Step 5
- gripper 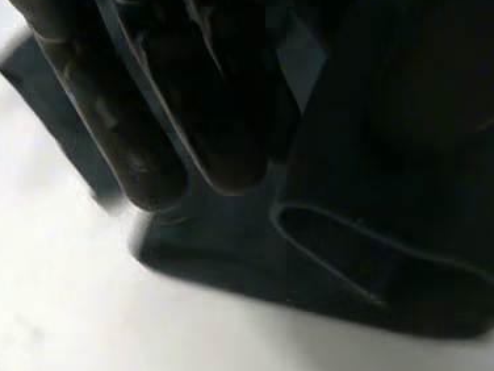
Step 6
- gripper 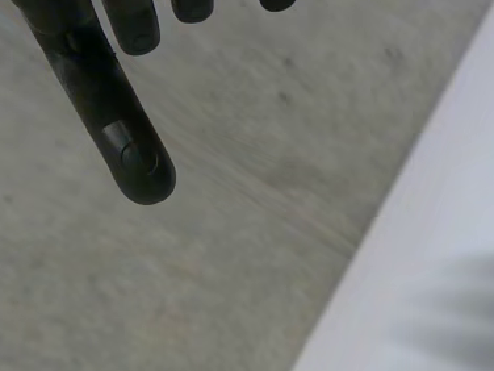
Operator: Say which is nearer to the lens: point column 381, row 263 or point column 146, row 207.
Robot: point column 381, row 263
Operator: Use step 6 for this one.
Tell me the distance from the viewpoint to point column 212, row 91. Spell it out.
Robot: fifty-four centimetres
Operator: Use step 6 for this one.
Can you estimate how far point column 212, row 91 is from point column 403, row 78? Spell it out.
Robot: twenty-two centimetres
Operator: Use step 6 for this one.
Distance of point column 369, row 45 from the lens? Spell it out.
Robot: fifty-seven centimetres
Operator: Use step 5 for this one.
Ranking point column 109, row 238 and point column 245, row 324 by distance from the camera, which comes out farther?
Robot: point column 109, row 238
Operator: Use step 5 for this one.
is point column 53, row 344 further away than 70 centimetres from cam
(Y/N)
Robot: N
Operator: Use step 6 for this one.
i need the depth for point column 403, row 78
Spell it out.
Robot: fifty-seven centimetres
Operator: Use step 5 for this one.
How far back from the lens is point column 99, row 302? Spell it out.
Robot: thirty centimetres
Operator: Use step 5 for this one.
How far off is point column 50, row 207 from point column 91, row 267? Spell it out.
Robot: seven centimetres
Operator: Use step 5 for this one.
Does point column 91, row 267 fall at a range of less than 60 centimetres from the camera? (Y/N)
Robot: Y
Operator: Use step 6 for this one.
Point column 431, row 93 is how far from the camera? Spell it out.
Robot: fifty-eight centimetres
